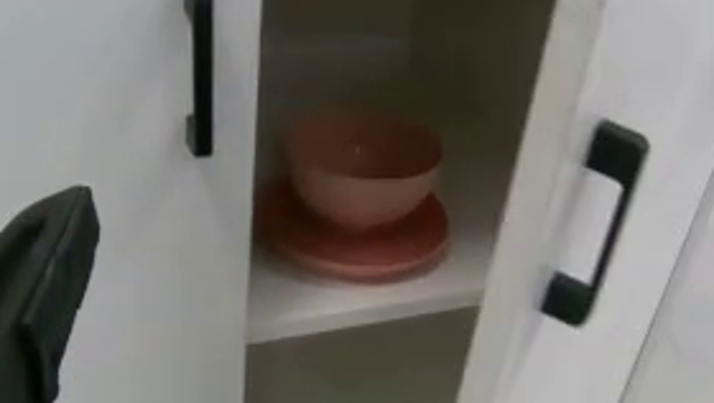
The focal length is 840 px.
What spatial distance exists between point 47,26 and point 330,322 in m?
0.316

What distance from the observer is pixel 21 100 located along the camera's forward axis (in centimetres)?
45.5

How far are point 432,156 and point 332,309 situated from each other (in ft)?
0.594

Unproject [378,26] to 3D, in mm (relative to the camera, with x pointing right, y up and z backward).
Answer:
(29, 223, -1106)

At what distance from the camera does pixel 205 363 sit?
23.53 inches

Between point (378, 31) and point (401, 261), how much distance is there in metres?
0.488

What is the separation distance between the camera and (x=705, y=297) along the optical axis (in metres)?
1.390

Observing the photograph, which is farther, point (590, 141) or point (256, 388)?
point (256, 388)

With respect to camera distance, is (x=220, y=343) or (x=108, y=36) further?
(x=220, y=343)

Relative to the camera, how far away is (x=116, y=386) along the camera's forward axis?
57.7 cm

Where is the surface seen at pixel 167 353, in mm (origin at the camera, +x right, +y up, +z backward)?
(-132, -106, -578)

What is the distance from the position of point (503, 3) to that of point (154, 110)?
1.778 feet

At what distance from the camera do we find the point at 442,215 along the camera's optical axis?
0.758 m

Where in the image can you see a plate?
(355, 248)

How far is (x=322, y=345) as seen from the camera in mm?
995

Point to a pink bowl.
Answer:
(365, 167)

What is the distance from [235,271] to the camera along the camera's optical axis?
568mm

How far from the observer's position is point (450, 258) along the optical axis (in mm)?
736
